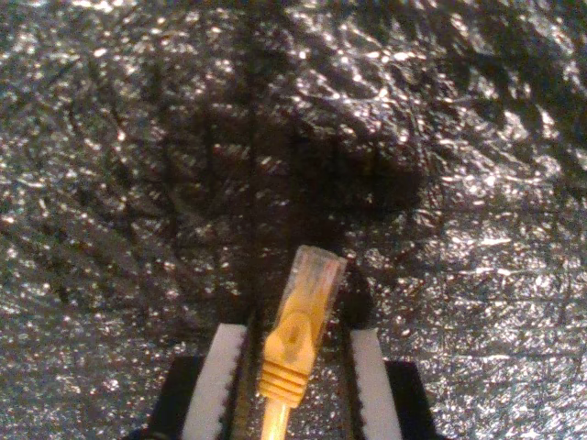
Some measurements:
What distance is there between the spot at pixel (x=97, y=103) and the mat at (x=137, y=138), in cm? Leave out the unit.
1.0
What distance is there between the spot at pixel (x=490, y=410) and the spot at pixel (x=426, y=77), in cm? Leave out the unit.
9.9
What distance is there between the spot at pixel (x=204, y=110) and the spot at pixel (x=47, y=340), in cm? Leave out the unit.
6.9
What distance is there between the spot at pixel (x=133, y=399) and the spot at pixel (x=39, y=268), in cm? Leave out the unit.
4.4
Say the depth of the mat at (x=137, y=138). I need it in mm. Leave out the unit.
119
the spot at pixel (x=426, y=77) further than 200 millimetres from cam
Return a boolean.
False
